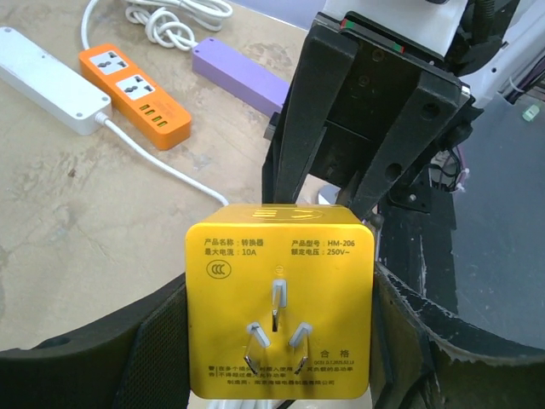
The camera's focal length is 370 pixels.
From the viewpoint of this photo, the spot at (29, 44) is 46.3 cm away.
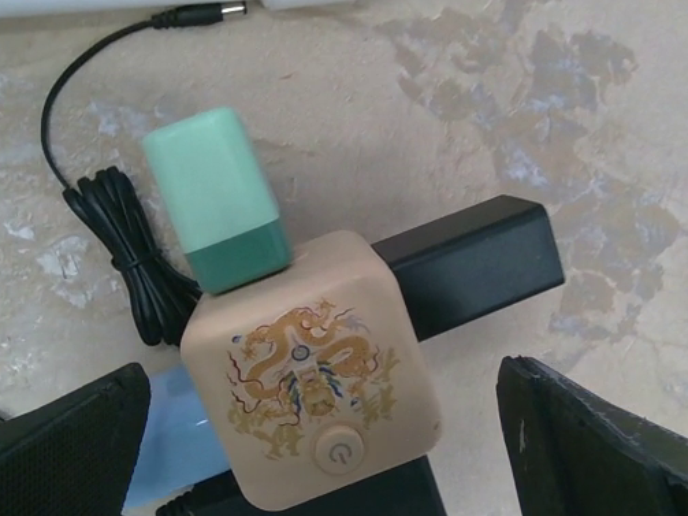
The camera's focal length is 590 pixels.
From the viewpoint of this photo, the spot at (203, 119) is 15.1 cm away.
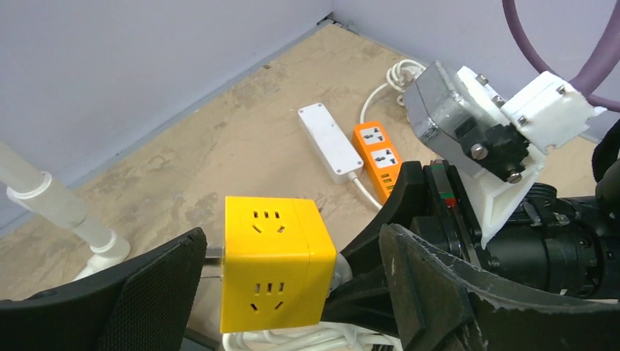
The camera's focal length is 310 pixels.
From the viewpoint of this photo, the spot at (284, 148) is 55.0 cm away.
